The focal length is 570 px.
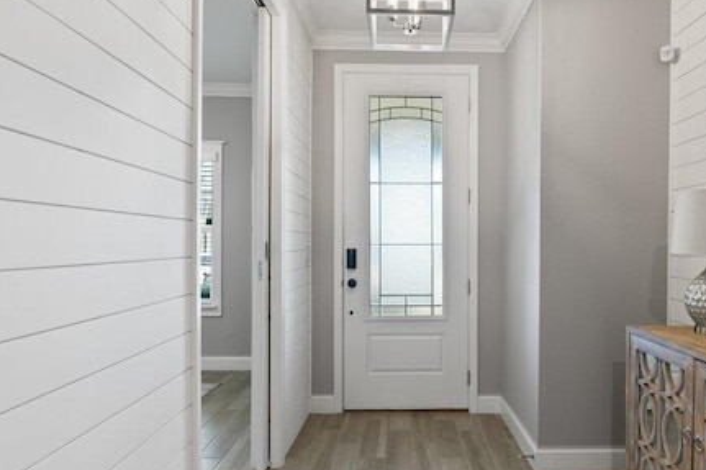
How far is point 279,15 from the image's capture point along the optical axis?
3.01m

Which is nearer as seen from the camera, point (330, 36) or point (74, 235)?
point (74, 235)

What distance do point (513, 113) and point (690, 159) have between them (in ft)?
4.00

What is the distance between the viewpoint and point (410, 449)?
3.23 metres

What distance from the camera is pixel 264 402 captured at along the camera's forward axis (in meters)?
2.97

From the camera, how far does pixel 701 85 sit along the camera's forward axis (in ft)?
8.15

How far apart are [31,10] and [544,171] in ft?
7.91

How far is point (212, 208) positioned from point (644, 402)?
424 cm

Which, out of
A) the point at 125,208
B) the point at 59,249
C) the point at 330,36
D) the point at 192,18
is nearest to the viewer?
the point at 59,249

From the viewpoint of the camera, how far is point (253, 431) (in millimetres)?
2988

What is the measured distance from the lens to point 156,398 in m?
1.53

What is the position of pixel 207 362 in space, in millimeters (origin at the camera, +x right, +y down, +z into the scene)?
(-1336, 1192, 5468)

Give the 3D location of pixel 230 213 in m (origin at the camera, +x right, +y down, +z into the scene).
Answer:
(-1.13, -0.20, 5.49)

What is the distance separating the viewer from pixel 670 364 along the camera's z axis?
2.00 m

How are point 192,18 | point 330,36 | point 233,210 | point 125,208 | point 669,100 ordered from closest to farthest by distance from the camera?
point 125,208, point 192,18, point 669,100, point 330,36, point 233,210

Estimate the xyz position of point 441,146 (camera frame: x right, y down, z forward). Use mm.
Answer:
(623, -616, 3896)

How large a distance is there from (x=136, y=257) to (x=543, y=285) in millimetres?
2106

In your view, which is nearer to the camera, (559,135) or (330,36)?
(559,135)

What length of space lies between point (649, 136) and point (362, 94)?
191 cm

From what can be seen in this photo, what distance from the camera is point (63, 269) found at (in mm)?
1118

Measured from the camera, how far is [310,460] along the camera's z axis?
312cm

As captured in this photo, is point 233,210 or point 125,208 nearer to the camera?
point 125,208

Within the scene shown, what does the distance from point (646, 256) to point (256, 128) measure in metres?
2.13
